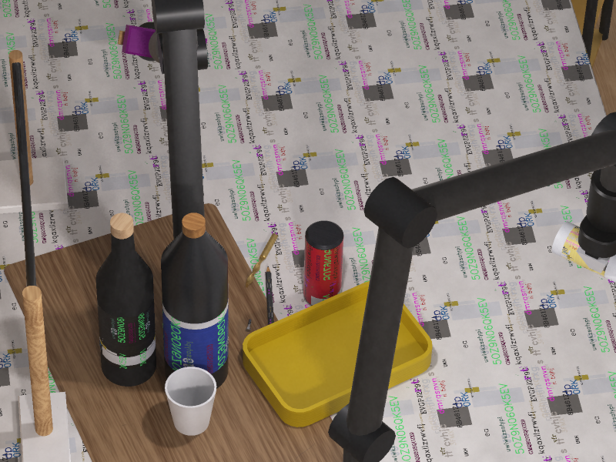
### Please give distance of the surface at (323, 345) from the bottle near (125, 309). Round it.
0.3 m.

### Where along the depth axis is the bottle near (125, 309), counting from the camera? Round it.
3.6 m.

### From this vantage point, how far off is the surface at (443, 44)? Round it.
4.1 m.

